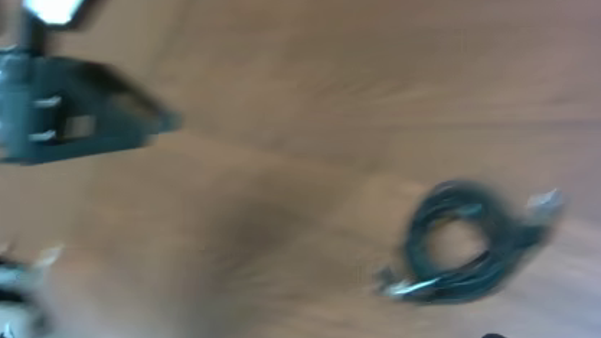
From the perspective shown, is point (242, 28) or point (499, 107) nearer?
point (499, 107)

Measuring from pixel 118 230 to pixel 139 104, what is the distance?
0.494 meters

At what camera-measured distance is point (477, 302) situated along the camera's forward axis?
433mm

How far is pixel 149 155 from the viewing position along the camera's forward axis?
868 millimetres

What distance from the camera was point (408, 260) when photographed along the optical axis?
1.595ft

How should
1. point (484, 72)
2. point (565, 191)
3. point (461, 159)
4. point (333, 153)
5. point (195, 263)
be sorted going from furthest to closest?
point (195, 263) > point (333, 153) > point (484, 72) > point (461, 159) > point (565, 191)

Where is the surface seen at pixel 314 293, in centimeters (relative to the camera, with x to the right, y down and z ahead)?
(1.5, 14.0, 52.7)

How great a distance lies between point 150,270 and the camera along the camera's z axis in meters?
0.705

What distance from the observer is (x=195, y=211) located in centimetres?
71.0

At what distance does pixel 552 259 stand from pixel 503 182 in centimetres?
8.6

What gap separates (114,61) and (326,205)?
0.666 meters

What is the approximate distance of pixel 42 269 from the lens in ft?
2.962

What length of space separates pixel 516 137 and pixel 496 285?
0.489 feet

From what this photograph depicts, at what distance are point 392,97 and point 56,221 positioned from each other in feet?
2.476

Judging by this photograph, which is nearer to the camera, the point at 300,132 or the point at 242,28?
the point at 300,132

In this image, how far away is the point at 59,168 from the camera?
92.8 cm

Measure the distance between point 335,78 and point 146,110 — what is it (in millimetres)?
349

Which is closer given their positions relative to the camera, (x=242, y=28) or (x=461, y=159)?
(x=461, y=159)

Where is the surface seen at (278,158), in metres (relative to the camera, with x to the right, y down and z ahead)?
(-0.032, -0.015, 0.661)

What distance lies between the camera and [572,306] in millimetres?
394

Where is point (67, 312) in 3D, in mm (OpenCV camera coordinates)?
(-415, 255, 780)

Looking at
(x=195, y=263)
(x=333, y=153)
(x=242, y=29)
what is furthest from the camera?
(x=242, y=29)

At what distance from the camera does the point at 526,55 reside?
0.525 metres
